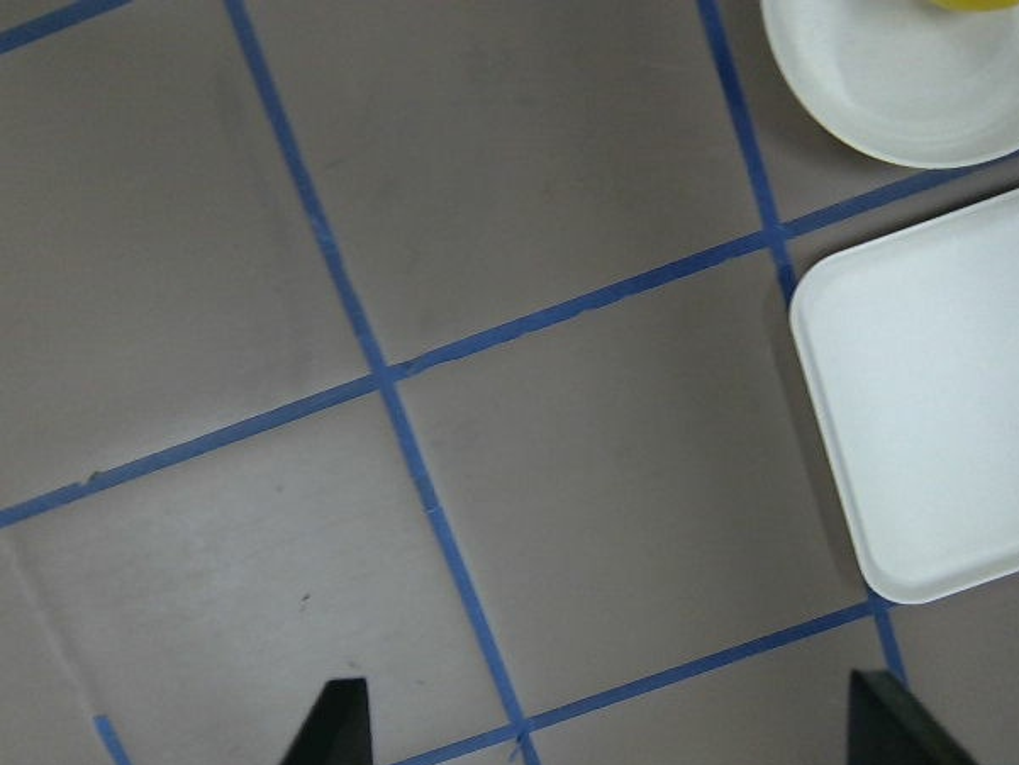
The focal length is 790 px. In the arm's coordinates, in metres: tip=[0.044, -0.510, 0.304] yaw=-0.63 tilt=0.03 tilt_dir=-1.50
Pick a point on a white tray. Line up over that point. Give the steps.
White tray: pixel (940, 331)
Where the gripper would land: (558, 435)
Error right in the picture ≈ 0.224 m
Error up in the picture ≈ 0.057 m
Picture right, in the arm's axes = (cos(yaw), sin(yaw)) = (cos(-0.63), sin(-0.63)) = (0.808, -0.589)
Picture up, in the arm's axes = (-sin(yaw), cos(yaw)) = (0.589, 0.808)
Move = error right × picture right + error up × picture up = 0.224 × (0.808, -0.589) + 0.057 × (0.589, 0.808) = (0.215, -0.086) m
Goal = tip + move = (0.044, -0.510) + (0.215, -0.086) = (0.259, -0.596) m
Length of the move = √(0.215² + (-0.086)²) = 0.232 m
Already lined up (within 0.02 m)? 0.232 ≥ 0.02, so no
